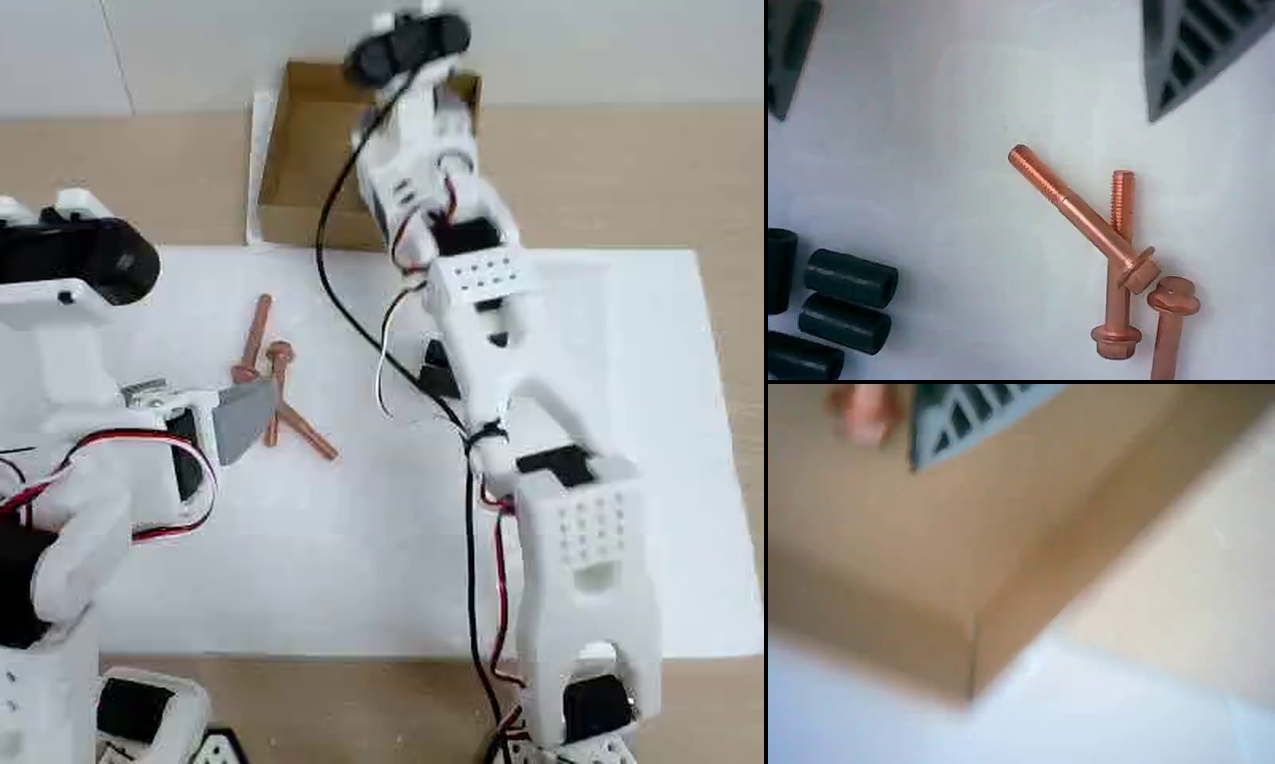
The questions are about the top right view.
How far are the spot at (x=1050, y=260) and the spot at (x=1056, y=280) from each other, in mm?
13 millimeters.
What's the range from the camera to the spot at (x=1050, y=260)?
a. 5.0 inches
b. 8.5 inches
b. 8.5 inches
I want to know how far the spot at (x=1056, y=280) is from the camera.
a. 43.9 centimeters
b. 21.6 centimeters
b. 21.6 centimeters
